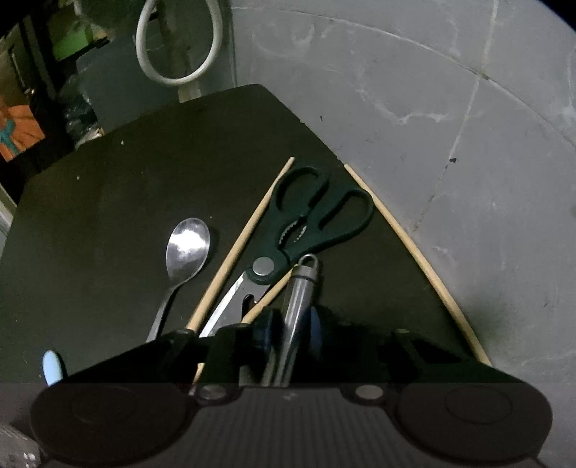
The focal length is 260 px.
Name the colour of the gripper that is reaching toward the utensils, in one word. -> Black
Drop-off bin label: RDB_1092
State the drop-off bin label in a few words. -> Bin RDB_1092
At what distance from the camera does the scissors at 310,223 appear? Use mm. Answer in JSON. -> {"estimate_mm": 206}
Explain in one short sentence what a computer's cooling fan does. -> It moves air to carry heat away from the computer's parts.
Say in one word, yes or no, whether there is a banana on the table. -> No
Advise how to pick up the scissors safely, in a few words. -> Keep blades closed, avoid the tips
